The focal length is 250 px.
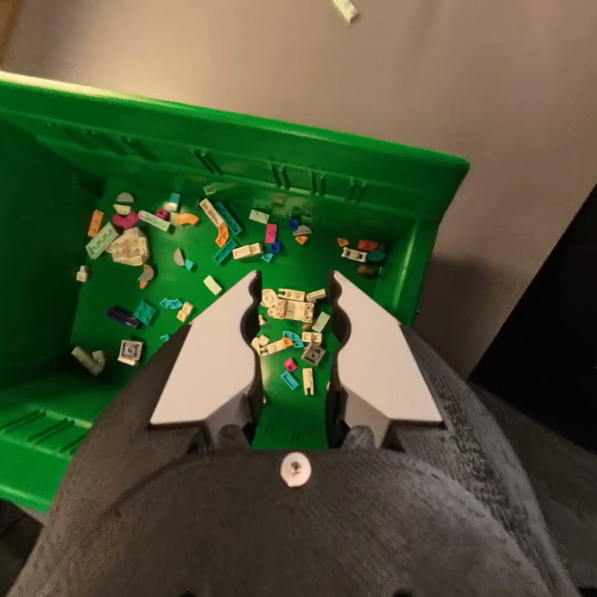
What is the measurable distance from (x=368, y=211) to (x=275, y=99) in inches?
5.53

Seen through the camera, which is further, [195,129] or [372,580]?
[195,129]

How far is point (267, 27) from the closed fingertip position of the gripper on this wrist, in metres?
0.226

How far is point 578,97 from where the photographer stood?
7.59 inches

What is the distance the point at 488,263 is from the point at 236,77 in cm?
26.4

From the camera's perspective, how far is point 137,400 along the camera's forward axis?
67 millimetres

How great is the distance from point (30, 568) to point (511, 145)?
1.022 feet

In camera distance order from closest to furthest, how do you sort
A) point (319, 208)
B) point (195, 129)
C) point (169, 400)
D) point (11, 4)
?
point (169, 400)
point (195, 129)
point (319, 208)
point (11, 4)

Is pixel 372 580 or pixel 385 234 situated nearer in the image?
pixel 372 580

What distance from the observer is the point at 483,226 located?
0.663 ft

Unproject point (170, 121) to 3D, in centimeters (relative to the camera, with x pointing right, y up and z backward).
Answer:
(-6.4, 8.8, -12.4)

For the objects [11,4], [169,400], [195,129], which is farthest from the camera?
[11,4]

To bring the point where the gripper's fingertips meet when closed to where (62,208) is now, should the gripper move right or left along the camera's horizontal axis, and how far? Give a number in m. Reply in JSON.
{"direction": "left", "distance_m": 0.192}

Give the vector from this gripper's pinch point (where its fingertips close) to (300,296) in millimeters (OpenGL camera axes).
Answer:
(1, -13, -59)

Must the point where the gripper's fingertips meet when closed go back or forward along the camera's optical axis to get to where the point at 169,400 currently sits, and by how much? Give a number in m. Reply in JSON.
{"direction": "back", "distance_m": 0.085}

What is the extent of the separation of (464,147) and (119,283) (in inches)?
12.48

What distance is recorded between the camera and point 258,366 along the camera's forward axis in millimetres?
77

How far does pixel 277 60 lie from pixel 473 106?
0.166m

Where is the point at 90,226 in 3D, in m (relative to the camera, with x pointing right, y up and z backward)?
(-0.189, 0.066, -0.228)

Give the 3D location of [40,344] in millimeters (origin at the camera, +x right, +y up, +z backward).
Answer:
(-218, -39, -212)

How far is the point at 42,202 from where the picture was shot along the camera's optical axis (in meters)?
0.191

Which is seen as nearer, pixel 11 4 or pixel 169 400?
pixel 169 400

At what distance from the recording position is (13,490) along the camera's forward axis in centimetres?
13.2

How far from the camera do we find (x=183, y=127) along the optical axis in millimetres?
127

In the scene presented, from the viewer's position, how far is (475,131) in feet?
0.658

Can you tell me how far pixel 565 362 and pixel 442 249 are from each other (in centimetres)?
22.8

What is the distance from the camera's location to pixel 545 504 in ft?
2.974
